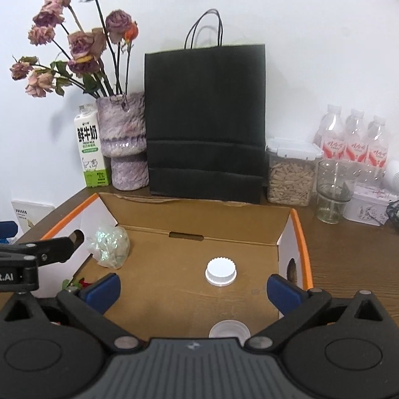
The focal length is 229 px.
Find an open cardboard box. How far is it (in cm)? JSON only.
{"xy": [209, 209], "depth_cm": 34.4}
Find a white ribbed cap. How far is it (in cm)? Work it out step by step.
Pixel: (221, 271)
Edges: (205, 271), (236, 272)
Size in pixels = sqrt((236 - 205)^2 + (272 - 271)^2) = 31 px
Physical size: about 4.1 cm
Depth = focal length * physical size / size in pixels = 229 * 4.1 / 31 = 30.3 cm
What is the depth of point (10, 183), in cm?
90.3
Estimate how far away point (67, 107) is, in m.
0.604
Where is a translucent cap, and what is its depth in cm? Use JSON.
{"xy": [229, 330], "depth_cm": 21.4}
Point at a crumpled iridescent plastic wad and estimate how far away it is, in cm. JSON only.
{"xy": [110, 247], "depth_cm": 30.2}
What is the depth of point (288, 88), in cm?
42.2
